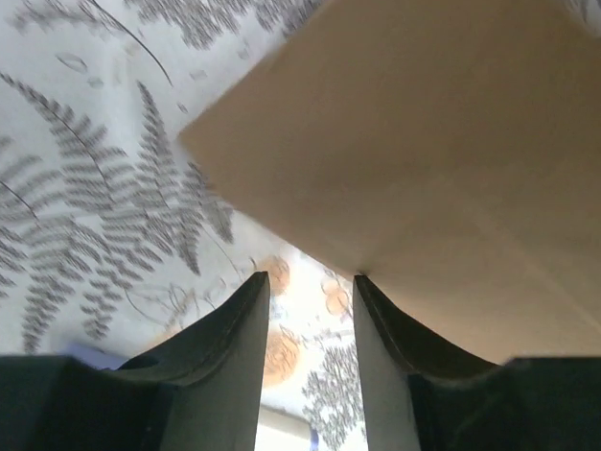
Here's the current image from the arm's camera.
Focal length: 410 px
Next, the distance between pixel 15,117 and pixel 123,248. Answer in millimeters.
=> 57 mm
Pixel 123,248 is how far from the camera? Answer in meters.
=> 0.164 m
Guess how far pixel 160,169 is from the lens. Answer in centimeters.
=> 16.6 cm
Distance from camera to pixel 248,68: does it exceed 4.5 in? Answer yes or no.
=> yes
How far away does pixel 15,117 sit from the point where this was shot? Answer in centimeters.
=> 14.5 cm
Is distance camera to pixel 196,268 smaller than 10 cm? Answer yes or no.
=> no
